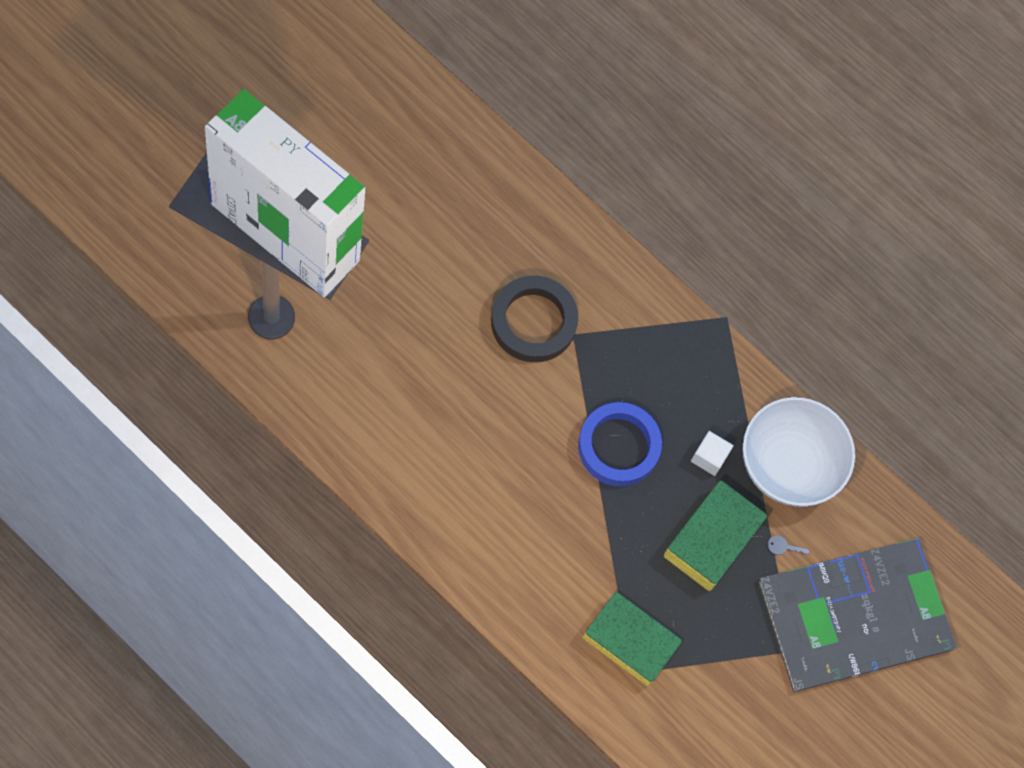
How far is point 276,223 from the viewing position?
2372 millimetres

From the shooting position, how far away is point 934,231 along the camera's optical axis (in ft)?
12.52

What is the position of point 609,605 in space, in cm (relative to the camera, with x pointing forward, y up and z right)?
(265.3, -27.2, 12.0)

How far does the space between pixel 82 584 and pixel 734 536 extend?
112.8cm

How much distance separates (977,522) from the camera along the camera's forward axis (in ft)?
11.95

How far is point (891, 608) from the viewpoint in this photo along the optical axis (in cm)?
270.3

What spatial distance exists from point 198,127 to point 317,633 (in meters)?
0.96

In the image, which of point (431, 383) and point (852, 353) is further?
point (852, 353)

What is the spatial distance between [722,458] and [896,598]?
27.9 centimetres

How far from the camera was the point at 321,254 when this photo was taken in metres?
2.35

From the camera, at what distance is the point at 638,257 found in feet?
9.33

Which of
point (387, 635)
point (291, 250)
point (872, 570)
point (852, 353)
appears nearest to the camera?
point (291, 250)

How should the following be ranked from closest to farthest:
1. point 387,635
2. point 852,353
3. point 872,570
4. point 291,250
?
point 291,250 → point 872,570 → point 387,635 → point 852,353

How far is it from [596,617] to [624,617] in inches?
1.36

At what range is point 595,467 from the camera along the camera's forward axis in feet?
8.91

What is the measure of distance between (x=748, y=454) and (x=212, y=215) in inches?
29.51

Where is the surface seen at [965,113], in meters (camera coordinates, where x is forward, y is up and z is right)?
(3.902, 0.489, 0.819)

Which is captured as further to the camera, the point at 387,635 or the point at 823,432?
the point at 387,635

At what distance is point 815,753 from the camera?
8.685 ft

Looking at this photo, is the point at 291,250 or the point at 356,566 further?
the point at 356,566

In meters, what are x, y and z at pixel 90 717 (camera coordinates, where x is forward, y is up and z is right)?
(3.394, -0.524, -0.662)

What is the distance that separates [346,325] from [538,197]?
313mm

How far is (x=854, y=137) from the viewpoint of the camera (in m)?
3.86
